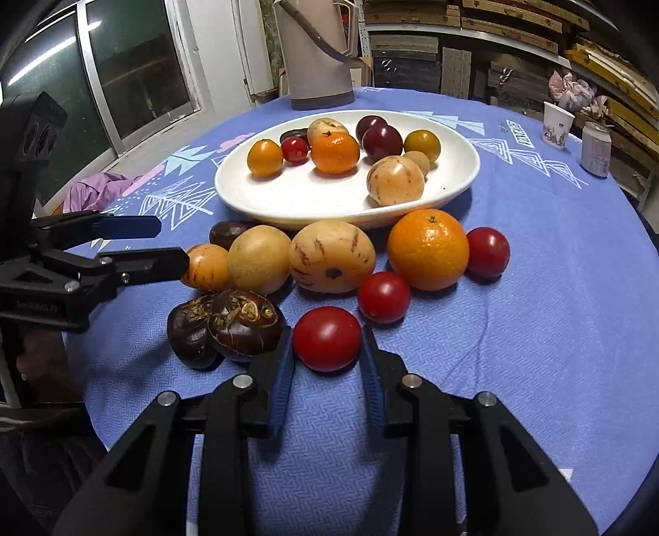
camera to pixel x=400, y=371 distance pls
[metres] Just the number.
0.086
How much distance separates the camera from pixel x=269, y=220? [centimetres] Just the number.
15.5
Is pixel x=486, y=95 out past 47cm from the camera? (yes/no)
yes
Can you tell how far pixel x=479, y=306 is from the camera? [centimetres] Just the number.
12.8
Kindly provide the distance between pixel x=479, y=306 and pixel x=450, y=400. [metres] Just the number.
0.077
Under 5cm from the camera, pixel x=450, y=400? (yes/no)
no
